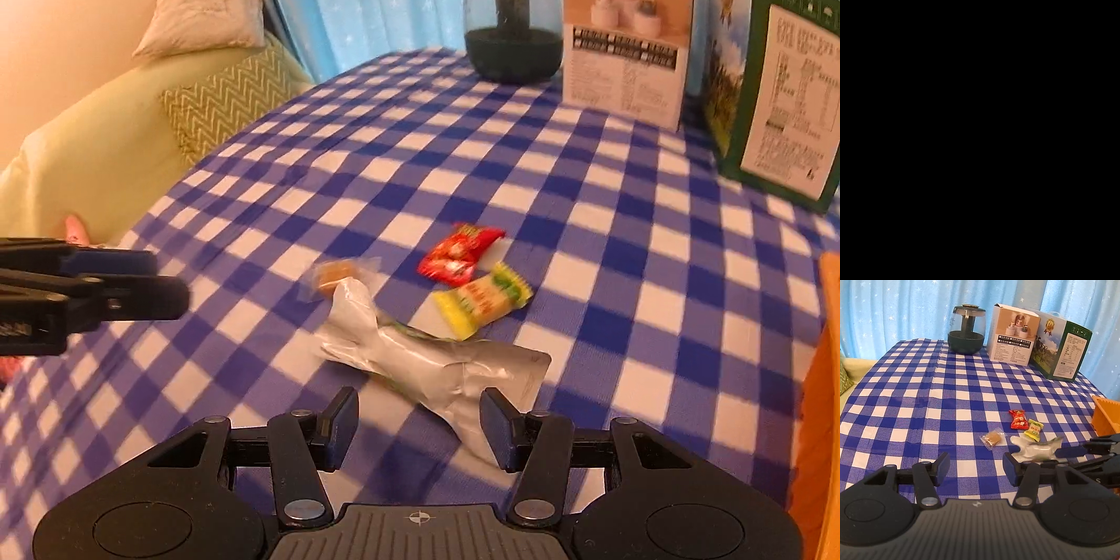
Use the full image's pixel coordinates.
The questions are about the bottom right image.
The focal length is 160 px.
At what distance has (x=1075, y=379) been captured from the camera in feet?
1.748

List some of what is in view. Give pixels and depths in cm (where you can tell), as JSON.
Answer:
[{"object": "orange basket", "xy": [1115, 417], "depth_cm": 35.7}, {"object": "dark glass jar", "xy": [966, 333]}, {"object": "white box", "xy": [1014, 338], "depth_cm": 44.5}, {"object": "red candy", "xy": [1017, 418], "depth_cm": 29.4}, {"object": "crumpled white pouch", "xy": [1035, 450]}, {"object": "green box", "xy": [1061, 351], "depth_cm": 40.2}]

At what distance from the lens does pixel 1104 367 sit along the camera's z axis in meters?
0.691

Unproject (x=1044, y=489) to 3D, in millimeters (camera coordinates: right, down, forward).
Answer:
(95, 104, 209)

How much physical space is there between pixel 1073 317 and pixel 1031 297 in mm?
234

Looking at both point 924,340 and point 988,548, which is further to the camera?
point 924,340

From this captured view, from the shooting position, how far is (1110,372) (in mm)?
698

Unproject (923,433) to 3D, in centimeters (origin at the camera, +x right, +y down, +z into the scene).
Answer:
(-9.1, 2.3, 24.8)

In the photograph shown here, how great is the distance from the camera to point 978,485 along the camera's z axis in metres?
0.204

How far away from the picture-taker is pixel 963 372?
1.333 ft

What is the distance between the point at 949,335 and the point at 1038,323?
0.291 m

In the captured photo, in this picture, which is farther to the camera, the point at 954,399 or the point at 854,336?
the point at 854,336

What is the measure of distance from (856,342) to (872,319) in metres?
0.248

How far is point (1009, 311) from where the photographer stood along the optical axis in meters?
0.385

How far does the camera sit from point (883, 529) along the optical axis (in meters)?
0.039

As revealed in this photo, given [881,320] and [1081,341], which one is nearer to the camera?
[1081,341]

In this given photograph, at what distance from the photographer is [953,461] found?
22.5 centimetres

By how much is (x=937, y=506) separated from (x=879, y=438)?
0.719 feet
